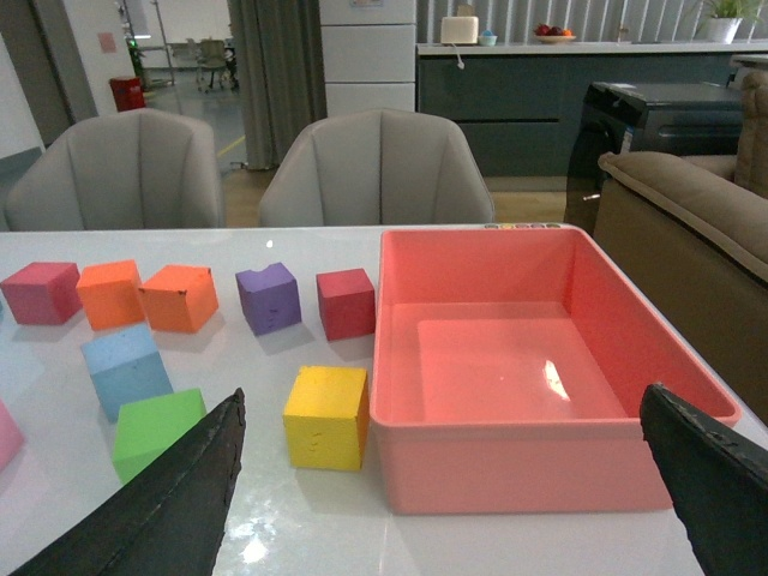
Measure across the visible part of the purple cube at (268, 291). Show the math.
Real size: about 7.5 cm
Edge pixels: (263, 270), (278, 329)
Size in the image = sqrt((278 - 263)^2 + (329 - 270)^2) = 61 px
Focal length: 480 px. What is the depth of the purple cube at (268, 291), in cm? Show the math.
Distance = focal length * real size / size in the image = 480 * 7.5 / 61 = 59.0 cm
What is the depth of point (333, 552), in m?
0.34
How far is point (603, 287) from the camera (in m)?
0.51
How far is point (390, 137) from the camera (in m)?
1.05
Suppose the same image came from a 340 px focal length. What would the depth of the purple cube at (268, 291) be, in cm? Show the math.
Distance = focal length * real size / size in the image = 340 * 7.5 / 61 = 41.8 cm
